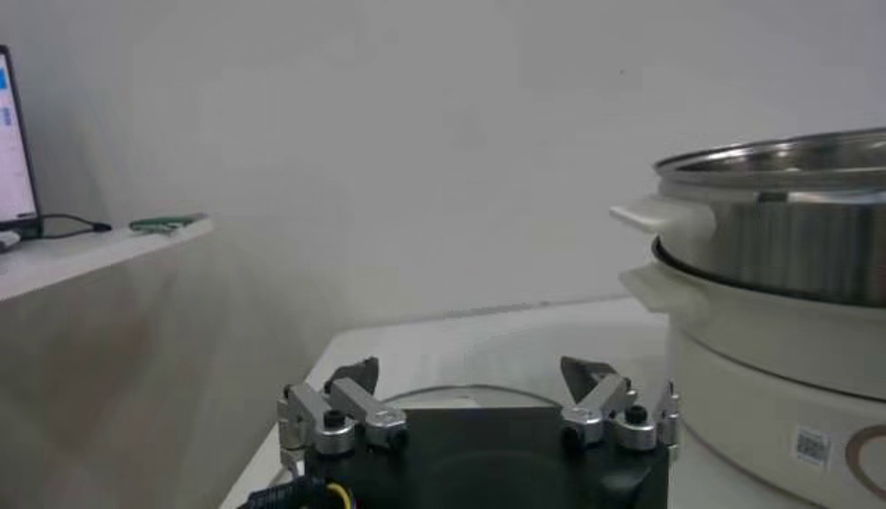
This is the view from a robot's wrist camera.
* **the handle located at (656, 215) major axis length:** 3 inches
